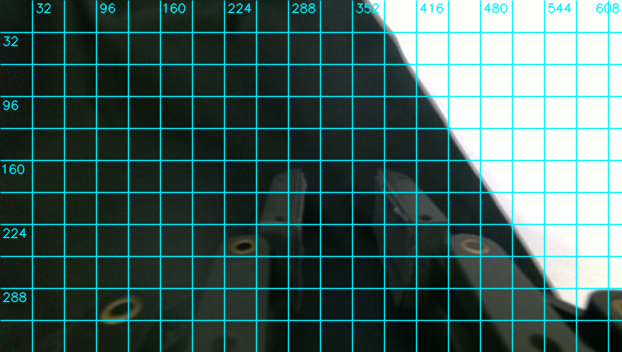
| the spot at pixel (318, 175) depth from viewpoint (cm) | 14 |
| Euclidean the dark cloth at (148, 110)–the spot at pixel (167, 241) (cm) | 7 |
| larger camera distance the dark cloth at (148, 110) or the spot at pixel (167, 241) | dark cloth at (148, 110) |
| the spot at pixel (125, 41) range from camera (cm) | 18 |
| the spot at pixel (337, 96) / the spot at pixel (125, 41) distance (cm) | 12 |
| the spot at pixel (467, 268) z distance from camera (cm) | 6 |
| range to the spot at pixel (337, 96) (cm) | 17 |
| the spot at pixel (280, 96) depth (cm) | 16 |
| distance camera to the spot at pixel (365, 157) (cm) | 15 |
